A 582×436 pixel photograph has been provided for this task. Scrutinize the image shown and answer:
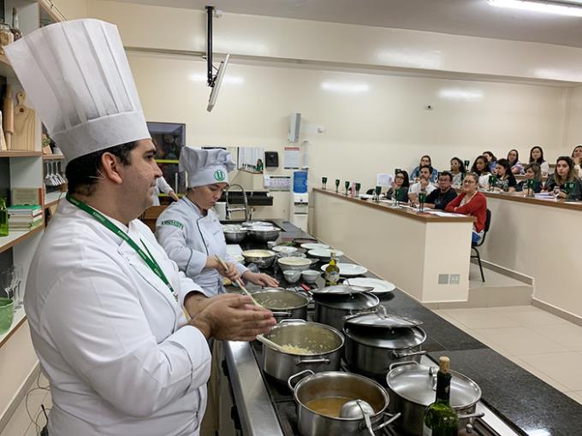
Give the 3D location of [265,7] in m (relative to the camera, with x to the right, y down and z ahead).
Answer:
(-0.31, -2.55, 5.30)

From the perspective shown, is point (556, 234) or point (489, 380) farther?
point (556, 234)

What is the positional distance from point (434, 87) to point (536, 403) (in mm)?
7805

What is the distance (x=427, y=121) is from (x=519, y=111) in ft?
6.50

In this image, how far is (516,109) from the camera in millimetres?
8570

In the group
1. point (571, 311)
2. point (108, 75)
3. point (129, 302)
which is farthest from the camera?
point (571, 311)

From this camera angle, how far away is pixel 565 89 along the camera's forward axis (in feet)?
28.6

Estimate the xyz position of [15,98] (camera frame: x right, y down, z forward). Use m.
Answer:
(-1.83, -0.80, 2.92)

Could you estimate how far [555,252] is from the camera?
14.9ft

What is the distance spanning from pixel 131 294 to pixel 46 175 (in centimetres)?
366

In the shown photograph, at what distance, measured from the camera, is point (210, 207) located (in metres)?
2.29

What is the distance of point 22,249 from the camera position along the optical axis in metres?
3.00

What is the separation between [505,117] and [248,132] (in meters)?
5.01

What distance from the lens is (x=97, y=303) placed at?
33.0 inches

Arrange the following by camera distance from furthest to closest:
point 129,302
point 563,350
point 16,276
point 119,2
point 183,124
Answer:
point 183,124 → point 119,2 → point 563,350 → point 16,276 → point 129,302

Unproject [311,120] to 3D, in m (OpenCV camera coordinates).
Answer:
(0.37, -1.72, 7.78)

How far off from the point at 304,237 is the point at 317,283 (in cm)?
125

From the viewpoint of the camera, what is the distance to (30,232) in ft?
8.91

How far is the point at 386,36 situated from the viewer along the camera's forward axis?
5.99m

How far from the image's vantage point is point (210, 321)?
1.06m

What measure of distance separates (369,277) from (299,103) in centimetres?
582

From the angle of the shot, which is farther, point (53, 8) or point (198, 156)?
point (53, 8)

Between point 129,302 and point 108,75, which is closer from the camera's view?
point 129,302
